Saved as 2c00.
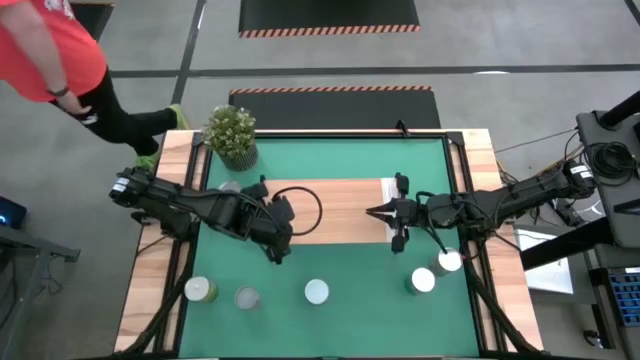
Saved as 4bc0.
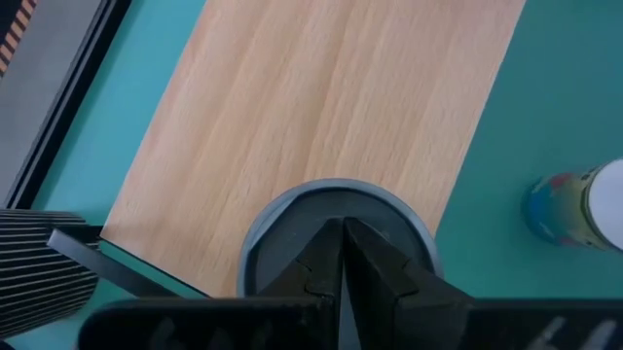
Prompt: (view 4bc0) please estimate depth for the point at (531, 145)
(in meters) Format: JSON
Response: {"result_m": 0.295}

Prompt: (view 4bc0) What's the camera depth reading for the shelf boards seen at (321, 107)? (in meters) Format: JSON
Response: {"result_m": 0.186}

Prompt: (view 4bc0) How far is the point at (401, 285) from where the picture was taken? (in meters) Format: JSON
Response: {"result_m": 0.062}

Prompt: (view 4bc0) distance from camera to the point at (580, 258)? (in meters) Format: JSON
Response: {"result_m": 0.278}

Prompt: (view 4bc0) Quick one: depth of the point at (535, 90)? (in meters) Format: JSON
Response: {"result_m": 0.300}

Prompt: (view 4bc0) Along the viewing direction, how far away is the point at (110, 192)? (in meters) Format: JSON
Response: {"result_m": 0.371}

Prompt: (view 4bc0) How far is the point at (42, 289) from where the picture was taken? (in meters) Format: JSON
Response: {"result_m": 0.300}

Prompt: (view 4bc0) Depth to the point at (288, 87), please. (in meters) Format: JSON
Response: {"result_m": 0.192}

